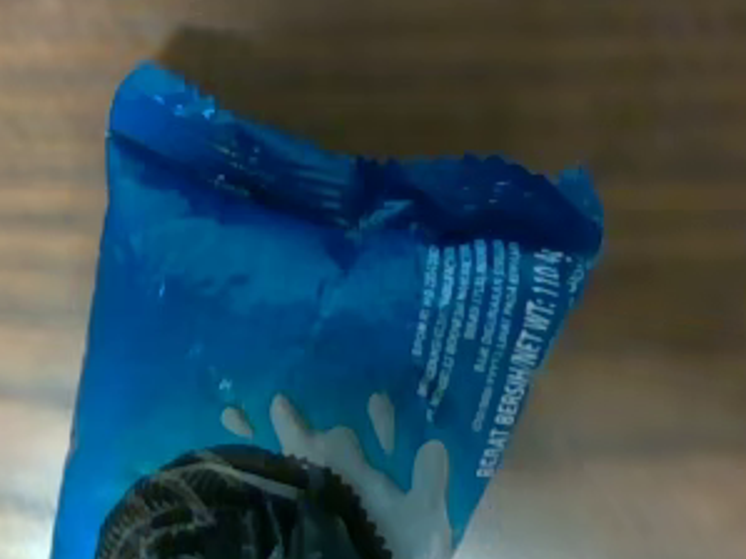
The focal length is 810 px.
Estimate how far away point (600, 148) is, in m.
0.110
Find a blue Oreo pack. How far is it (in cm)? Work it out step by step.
Position in the image: (340, 293)
Endpoints: (80, 394), (503, 451)
Apparent size = √((503 − 80)² + (451 − 394)²) = 427 px
Real size ≈ 5.3 cm
Depth = focal length × real size ÷ apparent size = 810 × 5.3 ÷ 427 = 10.1 cm
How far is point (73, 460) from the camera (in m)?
0.101
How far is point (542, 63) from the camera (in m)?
0.110
